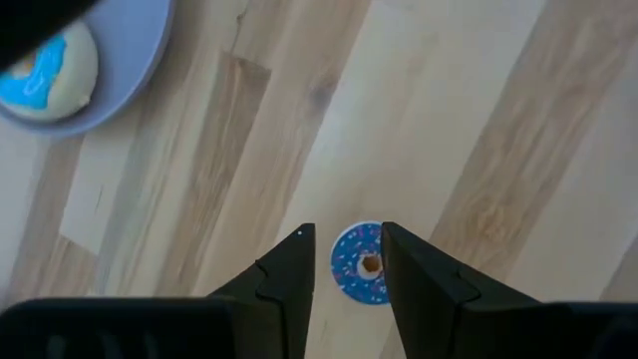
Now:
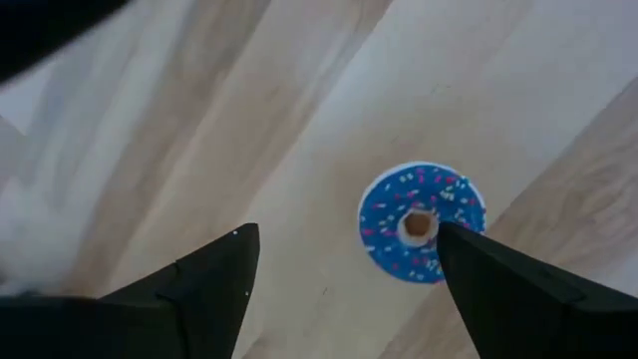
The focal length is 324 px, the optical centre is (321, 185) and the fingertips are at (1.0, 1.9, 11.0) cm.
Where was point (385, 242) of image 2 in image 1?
[350, 281]
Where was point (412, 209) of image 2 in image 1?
[363, 255]
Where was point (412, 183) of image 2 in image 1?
[356, 238]
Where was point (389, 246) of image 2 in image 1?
[353, 283]
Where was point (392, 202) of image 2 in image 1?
[348, 253]
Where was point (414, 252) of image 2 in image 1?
[371, 283]
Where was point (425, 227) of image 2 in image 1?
[376, 265]
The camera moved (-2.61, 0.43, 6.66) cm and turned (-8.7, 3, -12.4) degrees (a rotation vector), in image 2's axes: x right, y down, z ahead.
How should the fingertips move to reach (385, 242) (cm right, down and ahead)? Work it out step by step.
Same point in image 1: (350, 281)
Lens distortion: small
Corrected for the turn = (350, 281) rotated by (8.7, -3, 12.4) degrees = (317, 232)
Parallax in x = 317 − 385 = -68 px
Pixels from centre = 317 − 321 = -4 px
Depth = (focal length × move right − pixels from centre × move ahead) / parallax = (324 × (-2.61) − (-4) × 6.66) / (-68) = (-845.64 − (-26.64)) / (-68) = -819 / (-68) = 12.0 cm
Right of the camera = (x − centre x) × depth / focal length = (385 − 321) × 12.0 / 324 = 2.4 cm
Down from the camera = (y − centre y) × depth / focal length = (242 − 185) × 12.0 / 324 = 2.1 cm
Offset = (right, down, depth) − fingertips = (2.4, 2.1, 12.0) − (1.0, 1.9, 11.0) = (1.4, 0.2, 1.0) cm
Between the fingers? maybe
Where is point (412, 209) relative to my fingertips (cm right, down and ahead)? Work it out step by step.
Same point in image 1: (363, 255)
Lens distortion: small
Corrected for the turn = (363, 255) rotated by (8.7, -3, 12.4) degrees = (335, 210)
Parallax in x = 335 − 412 = -77 px
Pixels from centre = 335 − 321 = 14 px
Depth = (focal length × move right − pixels from centre × move ahead) / parallax = (324 × (-2.61) − 14 × 6.66) / (-77) = (-845.64 − 93.24) / (-77) = -938.88 / (-77) = 12.2 cm
Right of the camera = (x − centre x) × depth / focal length = (412 − 321) × 12.2 / 324 = 3.4 cm
Down from the camera = (y − centre y) × depth / focal length = (209 − 185) × 12.2 / 324 = 0.9 cm
Offset = (right, down, depth) − fingertips = (3.4, 0.9, 12.2) − (1.0, 1.9, 11.0) = (2.4, -1.0, 1.2) cm
Between the fingers? no
